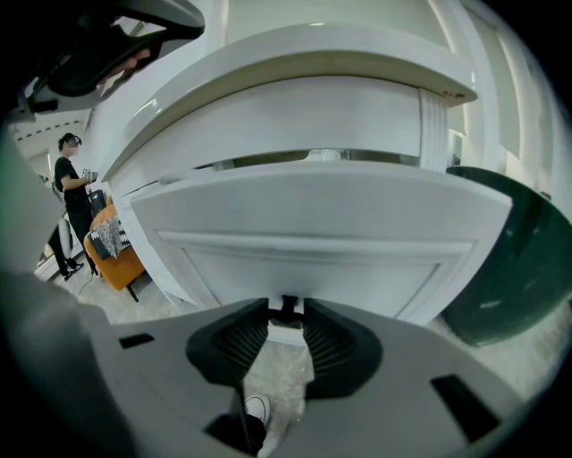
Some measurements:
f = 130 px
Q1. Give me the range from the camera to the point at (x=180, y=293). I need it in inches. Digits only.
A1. 18.3

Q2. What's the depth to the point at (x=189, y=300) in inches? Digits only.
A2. 18.5

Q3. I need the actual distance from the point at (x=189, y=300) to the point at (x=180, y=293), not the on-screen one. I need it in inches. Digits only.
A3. 2.0

